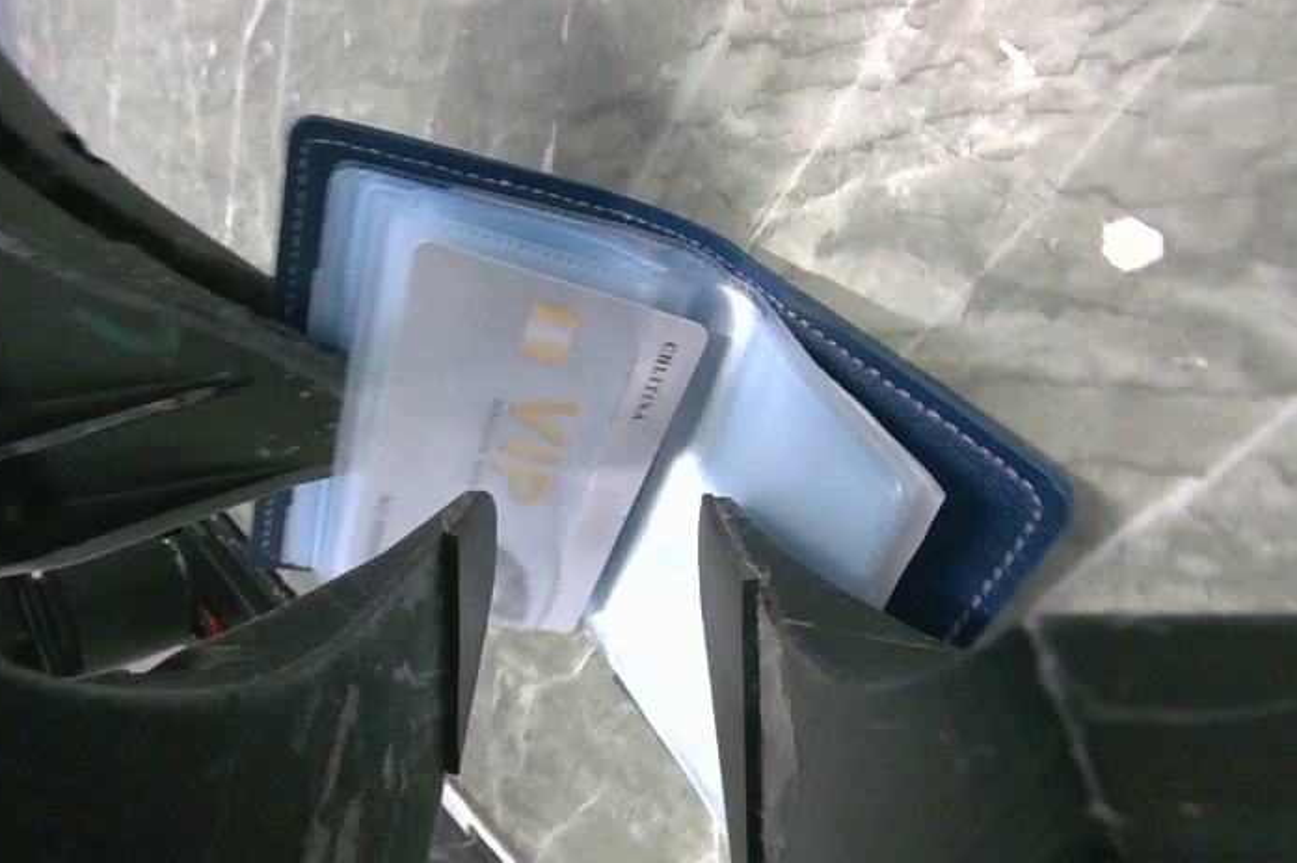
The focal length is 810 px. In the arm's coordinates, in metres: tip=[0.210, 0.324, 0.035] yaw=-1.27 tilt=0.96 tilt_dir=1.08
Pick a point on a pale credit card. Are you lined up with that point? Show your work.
Pale credit card: pixel (516, 413)
Where the gripper would land if lowered vertically: (655, 493)
Offset right in the image: about -0.014 m
Offset up in the image: about 0.017 m
Image right, in the arm's axes = (cos(yaw), sin(yaw)) = (cos(-1.27), sin(-1.27)) = (0.296, -0.955)
Image up, in the arm's axes = (-sin(yaw), cos(yaw)) = (0.955, 0.296)
Move = offset right * image right + offset up * image up = -0.014 * (0.296, -0.955) + 0.017 * (0.955, 0.296) = (0.012, 0.018) m
New position = tip + move = (0.210, 0.324) + (0.012, 0.018) = (0.222, 0.342) m
Length of the move = sqrt(0.012^2 + 0.018^2) = 0.022 m
Lined up (within 0.02 m)? 0.022 >= 0.02, so no
